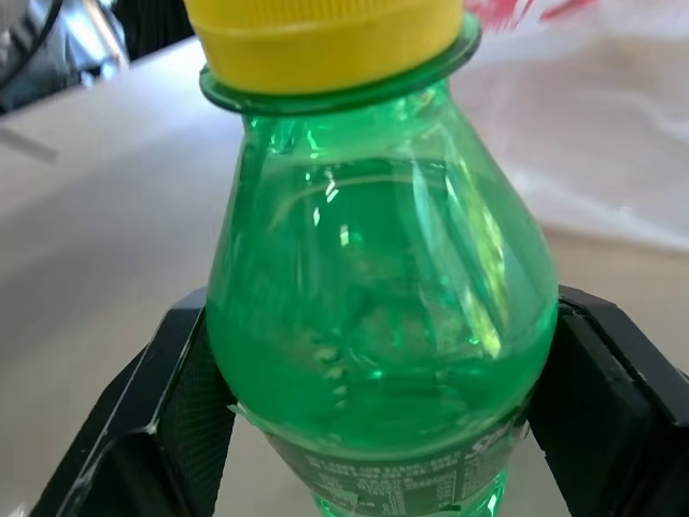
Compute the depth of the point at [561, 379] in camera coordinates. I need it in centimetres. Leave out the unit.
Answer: 7.1
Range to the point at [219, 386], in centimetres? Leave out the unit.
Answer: 7.2
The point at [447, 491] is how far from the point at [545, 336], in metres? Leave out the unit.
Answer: 0.031
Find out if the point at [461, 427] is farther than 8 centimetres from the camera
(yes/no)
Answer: no
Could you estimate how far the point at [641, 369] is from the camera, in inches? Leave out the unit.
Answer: 2.4
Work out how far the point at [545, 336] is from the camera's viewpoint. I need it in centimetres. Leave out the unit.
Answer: 6.4
